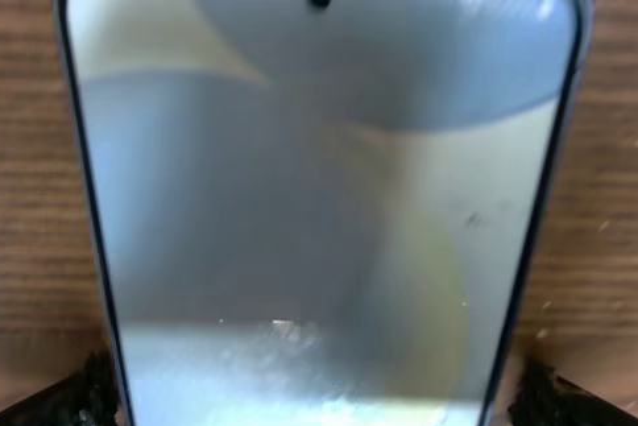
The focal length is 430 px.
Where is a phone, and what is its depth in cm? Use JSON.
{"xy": [319, 136], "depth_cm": 6.8}
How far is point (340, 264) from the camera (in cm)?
7.7
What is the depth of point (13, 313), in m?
0.090
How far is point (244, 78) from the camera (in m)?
0.064
